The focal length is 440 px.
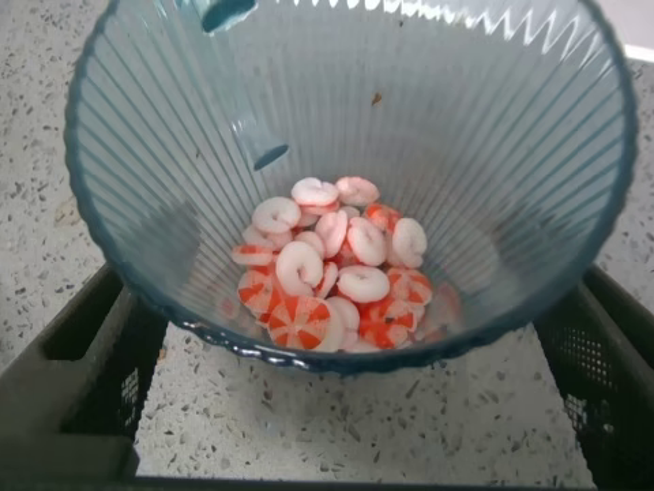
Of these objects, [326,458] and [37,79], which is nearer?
[326,458]

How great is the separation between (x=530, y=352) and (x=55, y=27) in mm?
254

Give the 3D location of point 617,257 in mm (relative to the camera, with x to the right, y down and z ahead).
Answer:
(109, 4, 167)

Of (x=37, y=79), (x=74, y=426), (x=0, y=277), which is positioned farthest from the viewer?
(x=37, y=79)

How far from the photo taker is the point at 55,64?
0.202 metres

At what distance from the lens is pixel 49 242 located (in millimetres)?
171

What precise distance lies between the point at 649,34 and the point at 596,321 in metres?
0.172

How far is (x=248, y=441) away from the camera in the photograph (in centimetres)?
14.5

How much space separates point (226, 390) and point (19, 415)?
0.091 meters

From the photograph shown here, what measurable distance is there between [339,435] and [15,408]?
10.3 cm

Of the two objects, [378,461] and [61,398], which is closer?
[61,398]

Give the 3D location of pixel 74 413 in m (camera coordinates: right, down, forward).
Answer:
(-0.039, 0.026, 0.066)

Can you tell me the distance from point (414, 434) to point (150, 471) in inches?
3.46

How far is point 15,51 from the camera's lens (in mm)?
205

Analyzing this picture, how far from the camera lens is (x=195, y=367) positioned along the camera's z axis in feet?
0.504

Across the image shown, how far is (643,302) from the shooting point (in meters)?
0.161

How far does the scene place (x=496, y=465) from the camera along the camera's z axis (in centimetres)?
14.3

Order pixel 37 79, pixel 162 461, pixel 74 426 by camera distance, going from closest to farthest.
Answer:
pixel 74 426 < pixel 162 461 < pixel 37 79

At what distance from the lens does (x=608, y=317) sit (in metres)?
0.088

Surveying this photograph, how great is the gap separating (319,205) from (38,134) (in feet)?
0.439

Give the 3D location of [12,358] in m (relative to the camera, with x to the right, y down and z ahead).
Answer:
(-0.114, 0.041, 0.155)

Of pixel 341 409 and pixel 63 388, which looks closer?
pixel 63 388

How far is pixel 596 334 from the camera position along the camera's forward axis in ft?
0.283
